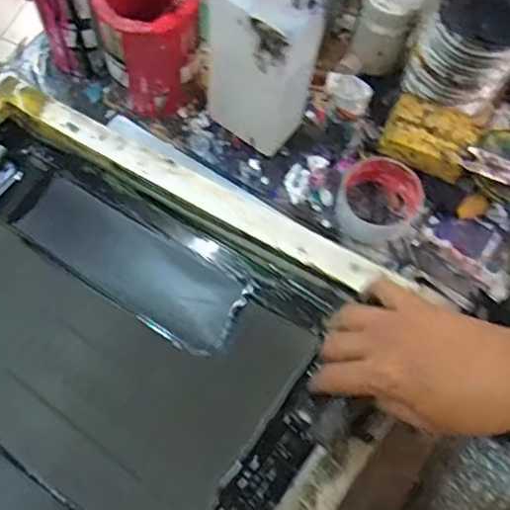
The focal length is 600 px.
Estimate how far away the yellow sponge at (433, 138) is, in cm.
66.4
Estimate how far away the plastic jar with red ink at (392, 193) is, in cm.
65.2
